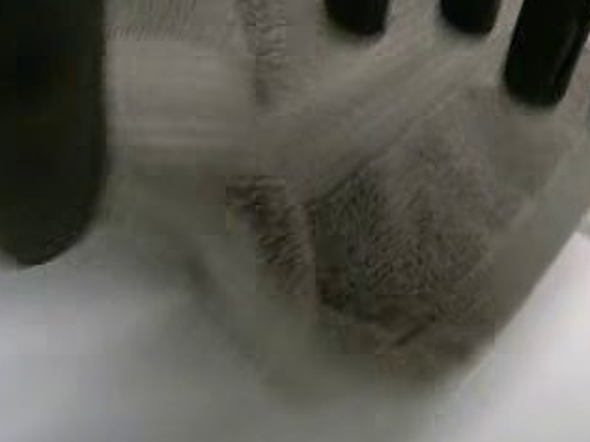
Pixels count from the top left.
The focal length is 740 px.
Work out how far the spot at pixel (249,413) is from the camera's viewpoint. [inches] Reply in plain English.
From the lens, the spot at pixel (249,413) is about 8.2 inches away.
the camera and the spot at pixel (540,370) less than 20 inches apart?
Yes
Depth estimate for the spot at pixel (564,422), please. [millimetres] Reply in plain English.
The spot at pixel (564,422) lies at roughly 237 millimetres from the camera.
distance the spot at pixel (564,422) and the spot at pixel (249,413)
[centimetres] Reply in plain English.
In the real scene, the spot at pixel (564,422) and the spot at pixel (249,413) are separated by 10.6 centimetres, point to point.
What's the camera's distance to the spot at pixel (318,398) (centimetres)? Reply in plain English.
The camera sees the spot at pixel (318,398) at a depth of 21.5 centimetres.
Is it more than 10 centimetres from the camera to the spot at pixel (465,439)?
Yes
